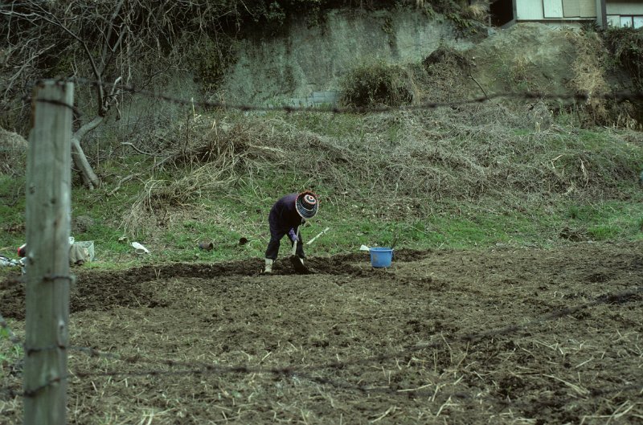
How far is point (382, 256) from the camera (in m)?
9.20
